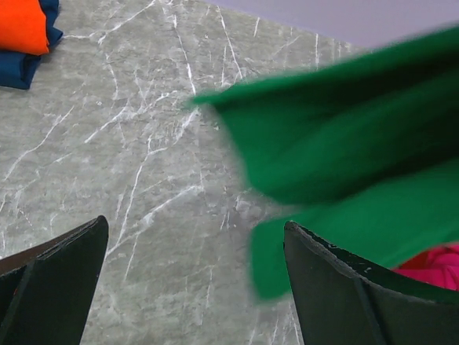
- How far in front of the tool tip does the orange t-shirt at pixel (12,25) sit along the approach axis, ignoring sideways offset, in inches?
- Around 11.8 inches to go.
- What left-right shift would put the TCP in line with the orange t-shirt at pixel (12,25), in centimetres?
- That's 23.2 centimetres left.
